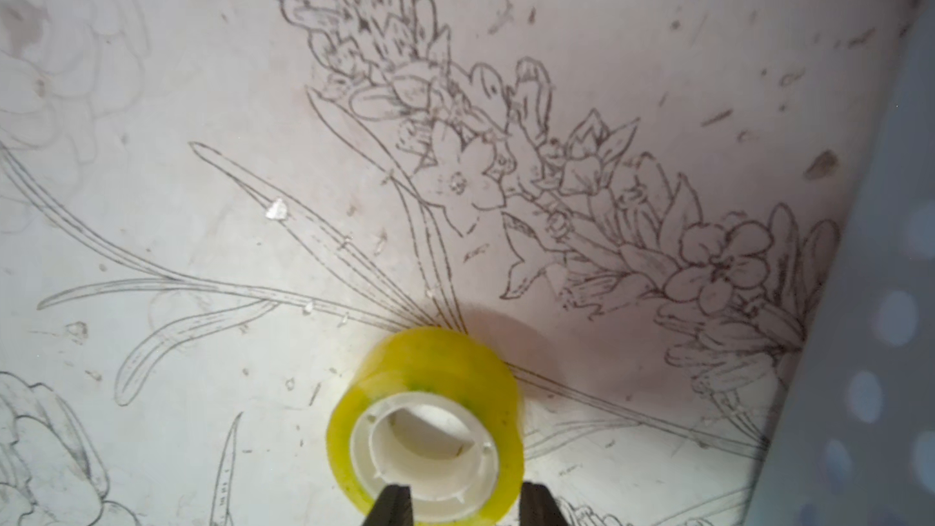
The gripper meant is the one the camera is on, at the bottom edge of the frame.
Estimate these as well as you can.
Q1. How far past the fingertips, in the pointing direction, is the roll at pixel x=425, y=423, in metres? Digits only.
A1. 0.028

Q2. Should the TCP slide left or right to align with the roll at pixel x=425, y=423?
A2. left

